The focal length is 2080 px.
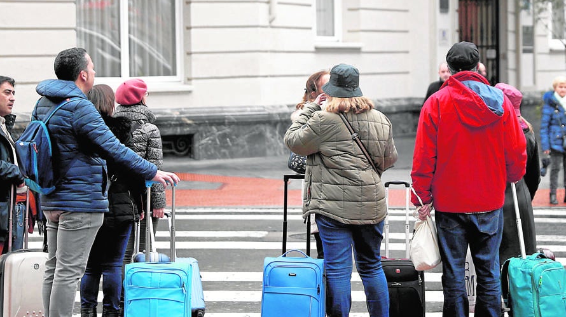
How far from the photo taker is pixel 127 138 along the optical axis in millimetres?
14224

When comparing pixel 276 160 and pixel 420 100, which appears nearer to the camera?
pixel 276 160

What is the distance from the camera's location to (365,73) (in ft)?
148

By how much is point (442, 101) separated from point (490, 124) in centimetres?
34

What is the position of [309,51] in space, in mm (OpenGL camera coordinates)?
(535, 2166, -42108)

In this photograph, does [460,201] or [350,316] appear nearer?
[460,201]

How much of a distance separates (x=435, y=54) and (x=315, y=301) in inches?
1381

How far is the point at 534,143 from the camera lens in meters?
15.6

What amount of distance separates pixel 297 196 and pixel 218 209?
3028mm

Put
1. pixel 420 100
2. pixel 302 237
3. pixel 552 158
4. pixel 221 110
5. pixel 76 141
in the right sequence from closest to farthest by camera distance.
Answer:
pixel 76 141 → pixel 302 237 → pixel 552 158 → pixel 221 110 → pixel 420 100

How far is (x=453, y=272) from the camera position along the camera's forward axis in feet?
43.6

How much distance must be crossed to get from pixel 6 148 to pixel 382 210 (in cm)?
313

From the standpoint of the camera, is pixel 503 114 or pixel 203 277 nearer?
pixel 503 114

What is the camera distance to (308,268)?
43.8ft

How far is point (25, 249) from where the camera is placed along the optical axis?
1470 centimetres

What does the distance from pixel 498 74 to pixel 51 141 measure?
43.7 metres

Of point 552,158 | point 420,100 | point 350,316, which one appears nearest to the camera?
point 350,316

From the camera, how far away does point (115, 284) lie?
1400cm

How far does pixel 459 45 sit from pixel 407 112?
34.0 metres

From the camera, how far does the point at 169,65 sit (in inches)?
1580

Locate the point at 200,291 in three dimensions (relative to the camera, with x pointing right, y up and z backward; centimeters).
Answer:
(-56, -91, -1421)

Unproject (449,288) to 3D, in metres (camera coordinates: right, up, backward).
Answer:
(1.07, -0.83, -13.33)

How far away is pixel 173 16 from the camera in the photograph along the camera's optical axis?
39994 millimetres
